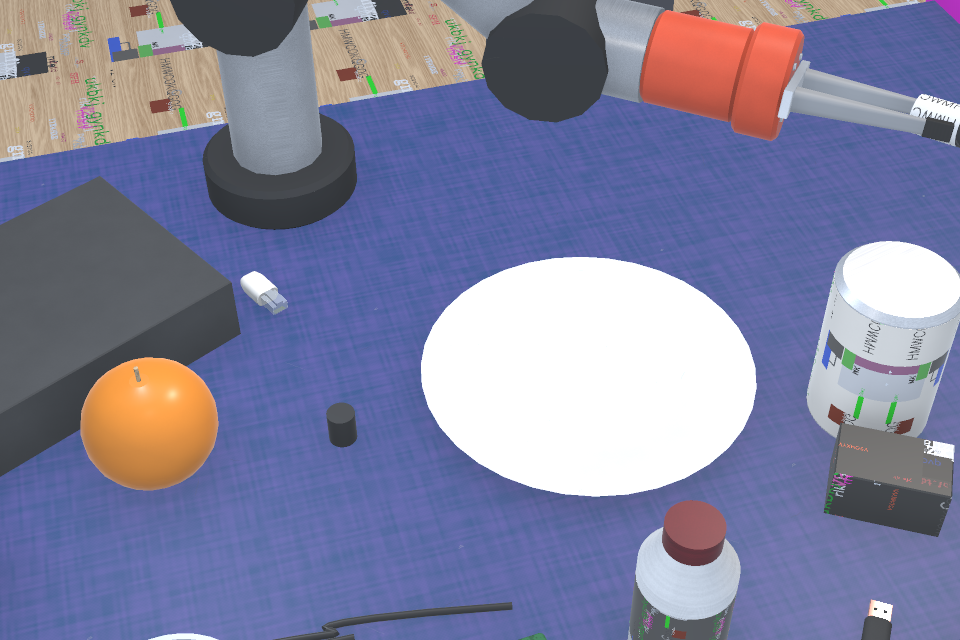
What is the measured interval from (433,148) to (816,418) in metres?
0.381

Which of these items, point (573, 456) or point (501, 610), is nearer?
point (501, 610)

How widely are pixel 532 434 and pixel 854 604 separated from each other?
0.212 metres

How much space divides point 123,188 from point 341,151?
171mm

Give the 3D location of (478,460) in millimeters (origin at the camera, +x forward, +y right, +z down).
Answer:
(799, -1, 83)

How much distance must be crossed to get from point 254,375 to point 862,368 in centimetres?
37.8

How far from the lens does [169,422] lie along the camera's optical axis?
29.96 inches

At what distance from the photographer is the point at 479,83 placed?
1116mm

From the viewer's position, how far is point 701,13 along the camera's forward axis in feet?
9.754

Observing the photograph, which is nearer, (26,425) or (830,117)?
(26,425)

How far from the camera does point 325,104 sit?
273.0cm

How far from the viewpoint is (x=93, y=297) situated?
0.858m

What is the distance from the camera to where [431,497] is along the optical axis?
799 millimetres

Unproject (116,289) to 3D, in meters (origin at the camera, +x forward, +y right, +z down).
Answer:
(0.863, -0.232, -0.020)

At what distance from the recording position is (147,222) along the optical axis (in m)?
0.912

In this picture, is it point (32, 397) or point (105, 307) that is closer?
point (32, 397)

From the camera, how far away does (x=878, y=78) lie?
3.664ft
